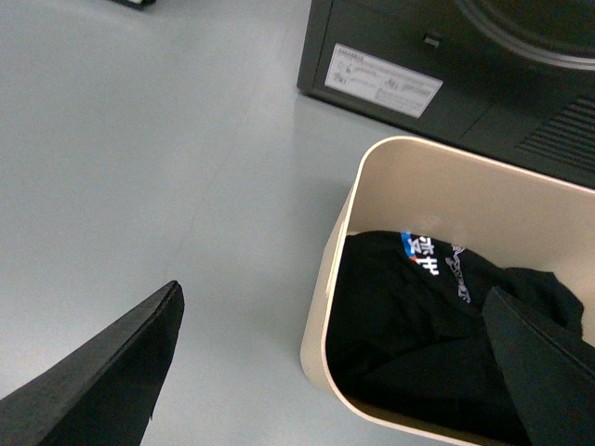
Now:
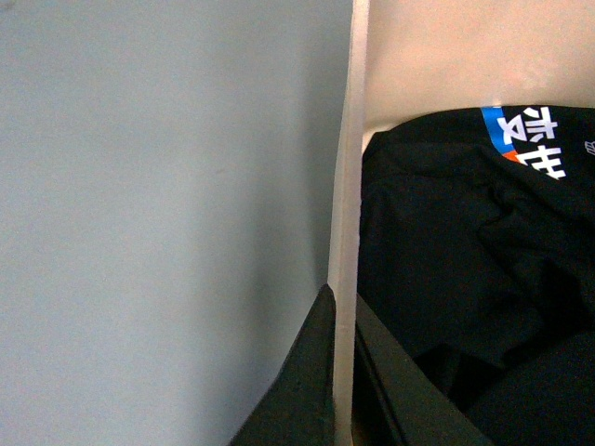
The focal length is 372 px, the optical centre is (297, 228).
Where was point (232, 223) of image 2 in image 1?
[258, 253]
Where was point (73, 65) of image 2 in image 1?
[170, 136]
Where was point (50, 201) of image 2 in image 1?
[137, 217]
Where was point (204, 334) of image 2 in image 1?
[228, 321]
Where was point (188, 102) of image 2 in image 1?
[240, 174]
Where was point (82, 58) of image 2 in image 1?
[176, 133]
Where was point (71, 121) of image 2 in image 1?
[161, 170]
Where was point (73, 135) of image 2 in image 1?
[161, 179]
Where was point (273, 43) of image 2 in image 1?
[300, 149]
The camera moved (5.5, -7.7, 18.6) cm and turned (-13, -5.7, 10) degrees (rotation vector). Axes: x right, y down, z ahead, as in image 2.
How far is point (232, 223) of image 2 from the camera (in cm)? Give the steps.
In image 1: (258, 253)
Lens distortion: small
Without the rotation = (258, 253) rotated by (13, 5.7, -10) degrees = (292, 172)
Parallax in x = 292 - 232 = 60 px
Pixels from centre = 292 - 297 = -5 px
Depth = (focal length * move right - pixels from centre * move ahead) / parallax = (372 * 5.5 - (-5) * 18.6) / 60 = (2046 - (-93)) / 60 = 2139 / 60 = 35.6 cm
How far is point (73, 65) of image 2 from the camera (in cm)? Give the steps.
In image 1: (170, 136)
Lens distortion: small
Without the rotation = (170, 136) rotated by (13, 5.7, -10) degrees = (180, 67)
Parallax in x = 180 - 73 = 107 px
Pixels from centre = 180 - 297 = -117 px
Depth = (focal length * move right - pixels from centre * move ahead) / parallax = (372 * 5.5 - (-117) * 18.6) / 107 = (2046 - (-2176.2)) / 107 = 4222.2 / 107 = 39.5 cm
